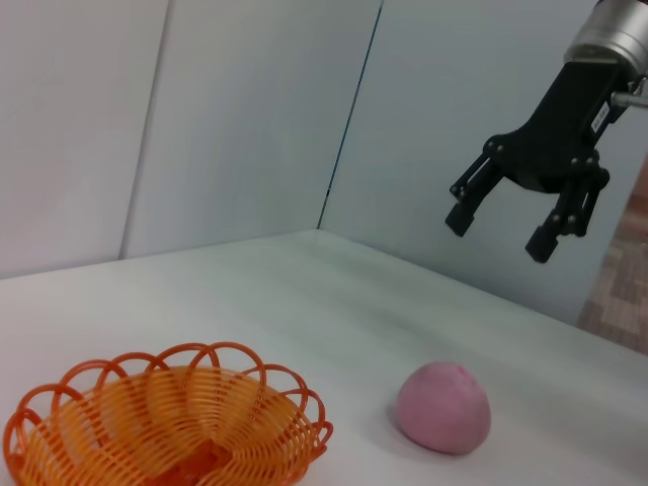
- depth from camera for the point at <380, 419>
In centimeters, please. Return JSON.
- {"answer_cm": 43.0}
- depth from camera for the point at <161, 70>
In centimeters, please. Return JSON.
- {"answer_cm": 55.9}
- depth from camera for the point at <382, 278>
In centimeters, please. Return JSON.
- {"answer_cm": 77.3}
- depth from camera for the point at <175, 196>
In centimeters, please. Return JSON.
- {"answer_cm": 63.4}
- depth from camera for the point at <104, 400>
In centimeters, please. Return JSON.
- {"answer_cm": 31.5}
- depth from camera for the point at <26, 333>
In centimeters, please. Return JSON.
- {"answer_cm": 41.5}
